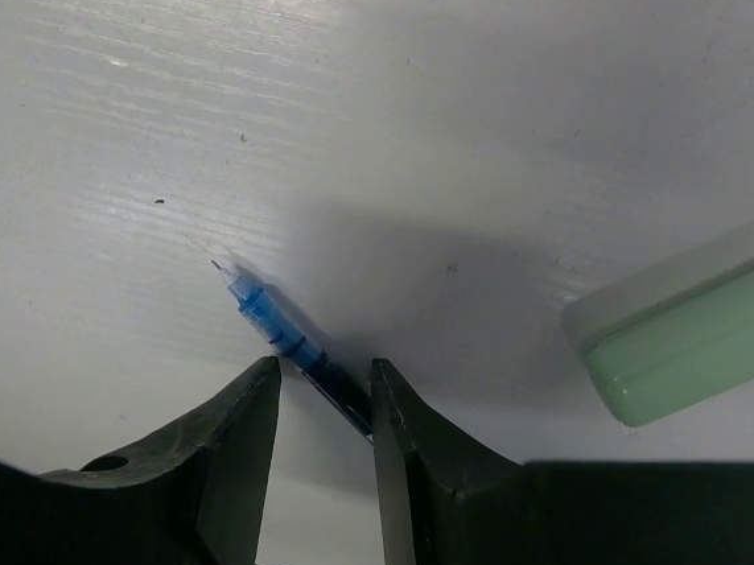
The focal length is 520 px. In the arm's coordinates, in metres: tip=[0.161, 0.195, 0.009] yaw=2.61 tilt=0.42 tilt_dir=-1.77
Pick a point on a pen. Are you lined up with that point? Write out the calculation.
Pen: pixel (256, 305)
Spot straight below the gripper: (322, 371)
Offset right in the image ≈ -0.018 m
Offset up in the image ≈ 0.022 m
Image right, in the arm's axes = (cos(yaw), sin(yaw)) = (cos(2.61), sin(2.61)) = (-0.862, 0.507)
Image up, in the arm's axes = (-sin(yaw), cos(yaw)) = (-0.507, -0.862)
Move = offset right × image right + offset up × image up = -0.018 × (-0.862, 0.507) + 0.022 × (-0.507, -0.862) = (0.004, -0.028) m
Target = tip + move = (0.161, 0.195) + (0.004, -0.028) = (0.165, 0.167) m
Length of the move = √(0.004² + (-0.028)²) = 0.028 m
Lined up (within 0.02 m)? 0.028 ≥ 0.02, so no
